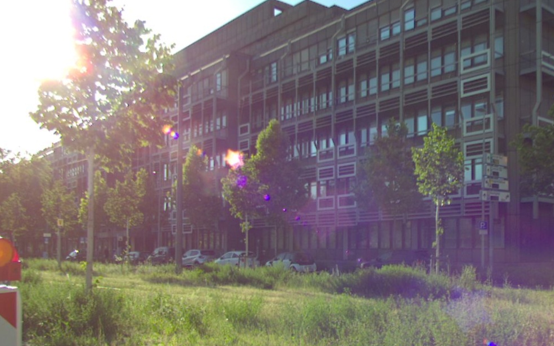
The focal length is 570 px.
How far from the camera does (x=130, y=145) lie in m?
11.2

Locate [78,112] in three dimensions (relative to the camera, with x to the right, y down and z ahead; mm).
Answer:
(-3408, -980, 10318)

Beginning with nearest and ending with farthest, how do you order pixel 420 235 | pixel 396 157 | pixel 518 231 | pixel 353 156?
pixel 396 157
pixel 518 231
pixel 420 235
pixel 353 156

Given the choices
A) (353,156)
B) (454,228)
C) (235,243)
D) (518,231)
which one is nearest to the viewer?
(518,231)

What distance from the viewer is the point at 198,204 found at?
161 ft

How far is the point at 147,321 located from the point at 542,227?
3298 cm

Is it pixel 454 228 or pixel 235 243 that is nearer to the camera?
pixel 454 228

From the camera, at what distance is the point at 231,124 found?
193 feet

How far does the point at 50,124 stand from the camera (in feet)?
32.1

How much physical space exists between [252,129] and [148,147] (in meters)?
50.1

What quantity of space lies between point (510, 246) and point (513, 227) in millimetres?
1174

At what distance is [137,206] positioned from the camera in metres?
33.5

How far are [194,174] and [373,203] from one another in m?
21.0

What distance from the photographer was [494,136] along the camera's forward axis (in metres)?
34.9

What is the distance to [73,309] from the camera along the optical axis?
9.10m

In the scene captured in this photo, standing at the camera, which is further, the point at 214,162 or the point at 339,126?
the point at 214,162

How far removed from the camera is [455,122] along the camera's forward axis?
39.0 m

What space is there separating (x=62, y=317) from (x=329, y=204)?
41.2 meters

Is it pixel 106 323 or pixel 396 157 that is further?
pixel 396 157

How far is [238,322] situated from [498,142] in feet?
96.3

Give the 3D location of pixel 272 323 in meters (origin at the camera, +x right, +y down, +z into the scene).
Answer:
(-0.07, 2.55, 9.69)

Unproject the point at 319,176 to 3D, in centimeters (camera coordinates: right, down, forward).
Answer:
(376, 36, 4868)

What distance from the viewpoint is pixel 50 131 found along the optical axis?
32.3 feet
